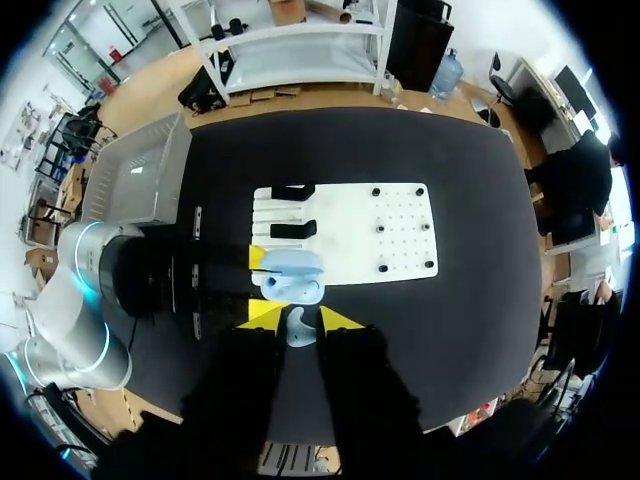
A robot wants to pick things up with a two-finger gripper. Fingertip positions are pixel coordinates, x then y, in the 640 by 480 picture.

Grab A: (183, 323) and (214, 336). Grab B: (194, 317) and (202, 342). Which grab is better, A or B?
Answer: A

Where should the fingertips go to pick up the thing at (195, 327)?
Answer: [[187, 323], [210, 335]]

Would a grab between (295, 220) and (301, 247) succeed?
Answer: Yes

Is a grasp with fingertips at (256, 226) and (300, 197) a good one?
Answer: No

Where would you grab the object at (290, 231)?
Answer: [[294, 221], [295, 246]]

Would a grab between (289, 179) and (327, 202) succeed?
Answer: Yes

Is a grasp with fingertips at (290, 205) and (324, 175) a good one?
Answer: No

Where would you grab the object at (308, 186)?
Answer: [[293, 184], [295, 208]]

